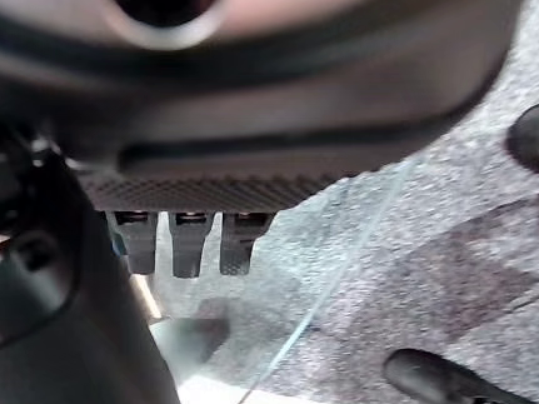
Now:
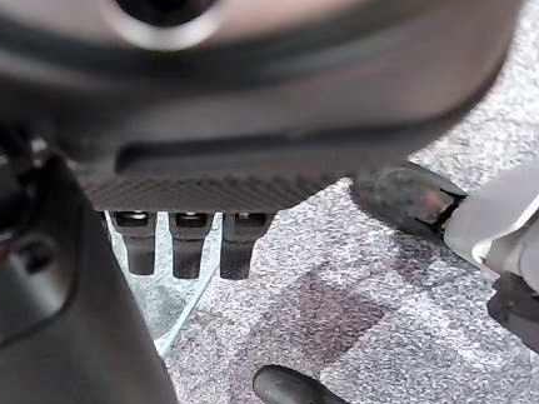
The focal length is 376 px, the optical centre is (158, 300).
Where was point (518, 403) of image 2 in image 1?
out of view
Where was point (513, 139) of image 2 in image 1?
out of view
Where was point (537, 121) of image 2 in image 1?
out of view
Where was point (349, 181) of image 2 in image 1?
[503, 135]
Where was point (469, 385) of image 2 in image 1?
out of view
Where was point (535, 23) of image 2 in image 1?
out of view
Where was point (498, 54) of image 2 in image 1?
on the gripper
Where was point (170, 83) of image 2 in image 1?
on the gripper
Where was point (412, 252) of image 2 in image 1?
out of view
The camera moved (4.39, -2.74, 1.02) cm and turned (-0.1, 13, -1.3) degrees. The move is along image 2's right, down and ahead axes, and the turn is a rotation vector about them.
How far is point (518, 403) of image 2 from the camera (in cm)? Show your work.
Match in image 1: out of view, so can't triangulate
Depth by eye ≈ 48.9 cm
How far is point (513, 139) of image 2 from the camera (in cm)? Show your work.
Match in image 1: out of view, so can't triangulate
Depth by eye ≈ 44.5 cm
